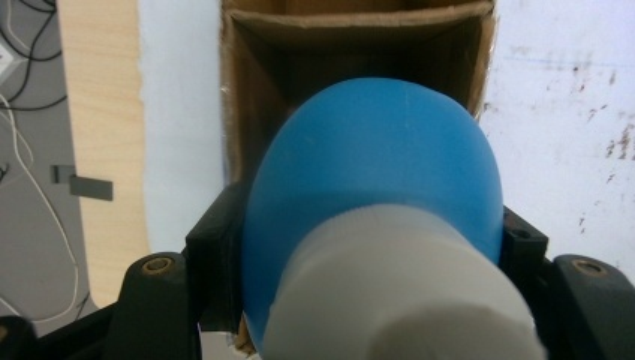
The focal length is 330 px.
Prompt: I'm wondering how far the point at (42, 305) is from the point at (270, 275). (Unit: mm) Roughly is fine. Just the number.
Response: 1515

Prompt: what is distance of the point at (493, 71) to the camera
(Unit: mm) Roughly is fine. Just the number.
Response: 272

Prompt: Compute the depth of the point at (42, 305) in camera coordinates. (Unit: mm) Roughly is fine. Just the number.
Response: 1156

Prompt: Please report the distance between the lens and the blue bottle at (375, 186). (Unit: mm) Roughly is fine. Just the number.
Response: 72

